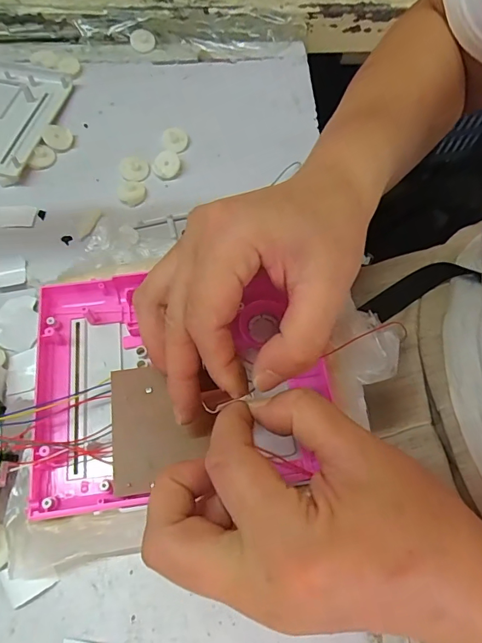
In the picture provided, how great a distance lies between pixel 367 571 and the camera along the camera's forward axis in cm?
14.3

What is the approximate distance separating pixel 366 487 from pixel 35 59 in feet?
1.497

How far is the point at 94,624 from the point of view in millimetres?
231

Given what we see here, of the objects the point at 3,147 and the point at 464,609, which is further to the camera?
the point at 3,147

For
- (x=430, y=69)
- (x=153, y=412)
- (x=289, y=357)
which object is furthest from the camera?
(x=430, y=69)

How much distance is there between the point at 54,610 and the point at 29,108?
0.378 metres

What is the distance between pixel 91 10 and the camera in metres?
0.424

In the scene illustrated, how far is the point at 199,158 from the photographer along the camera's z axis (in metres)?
0.368

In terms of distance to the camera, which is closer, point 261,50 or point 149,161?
point 149,161

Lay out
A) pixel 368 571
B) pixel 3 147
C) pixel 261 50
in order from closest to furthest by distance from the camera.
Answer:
pixel 368 571, pixel 3 147, pixel 261 50

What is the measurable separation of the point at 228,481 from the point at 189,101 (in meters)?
0.353

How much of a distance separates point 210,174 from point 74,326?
0.591 ft

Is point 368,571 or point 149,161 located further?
point 149,161

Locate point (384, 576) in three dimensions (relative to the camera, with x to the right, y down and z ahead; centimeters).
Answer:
(4.8, 8.5, 14.4)

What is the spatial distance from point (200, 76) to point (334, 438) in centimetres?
37.8

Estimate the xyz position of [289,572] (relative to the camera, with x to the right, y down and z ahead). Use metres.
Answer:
(0.016, 0.080, 0.139)

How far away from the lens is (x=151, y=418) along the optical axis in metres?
0.237

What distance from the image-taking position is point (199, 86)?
15.93 inches

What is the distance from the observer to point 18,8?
0.421 m

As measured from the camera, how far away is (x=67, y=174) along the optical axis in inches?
14.04

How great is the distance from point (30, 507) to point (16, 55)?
0.411m

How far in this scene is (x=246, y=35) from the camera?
0.428 meters

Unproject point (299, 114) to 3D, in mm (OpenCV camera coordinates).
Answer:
(53, -187, 391)
